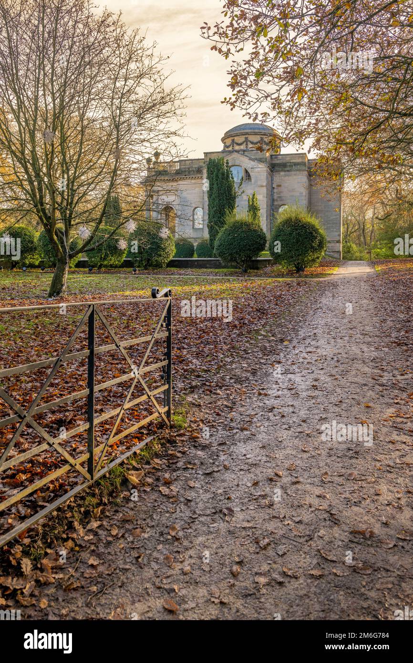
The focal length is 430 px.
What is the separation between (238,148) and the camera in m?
44.8

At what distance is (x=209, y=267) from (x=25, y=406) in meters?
25.2

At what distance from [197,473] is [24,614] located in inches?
79.3

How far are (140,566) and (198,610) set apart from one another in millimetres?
575

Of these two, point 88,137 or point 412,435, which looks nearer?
point 412,435

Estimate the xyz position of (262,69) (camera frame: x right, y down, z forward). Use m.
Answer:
(0.99, -4.69, 7.73)

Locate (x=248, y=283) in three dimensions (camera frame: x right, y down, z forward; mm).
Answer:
(1965, -2257, 20344)

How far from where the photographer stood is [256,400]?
6344 millimetres

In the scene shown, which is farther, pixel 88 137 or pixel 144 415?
pixel 88 137

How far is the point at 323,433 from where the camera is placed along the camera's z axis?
16.8 ft

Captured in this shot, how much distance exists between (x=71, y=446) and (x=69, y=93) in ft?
37.9

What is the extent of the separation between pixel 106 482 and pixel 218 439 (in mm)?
1560

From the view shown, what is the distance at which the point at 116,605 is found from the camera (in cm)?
267

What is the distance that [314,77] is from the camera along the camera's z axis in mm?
8023

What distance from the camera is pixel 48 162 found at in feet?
41.7

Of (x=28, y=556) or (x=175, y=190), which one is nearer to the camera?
(x=28, y=556)

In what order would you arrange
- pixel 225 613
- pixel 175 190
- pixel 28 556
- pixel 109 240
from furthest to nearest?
pixel 109 240 > pixel 175 190 > pixel 28 556 > pixel 225 613

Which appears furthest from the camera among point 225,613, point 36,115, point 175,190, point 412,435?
point 175,190

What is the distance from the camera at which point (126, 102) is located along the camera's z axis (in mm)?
13164

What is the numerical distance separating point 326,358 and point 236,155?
38.7 m

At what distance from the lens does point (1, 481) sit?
403 centimetres

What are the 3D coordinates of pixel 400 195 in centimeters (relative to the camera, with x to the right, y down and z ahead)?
(1100, -772, 2450)

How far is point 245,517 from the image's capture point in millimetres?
3574
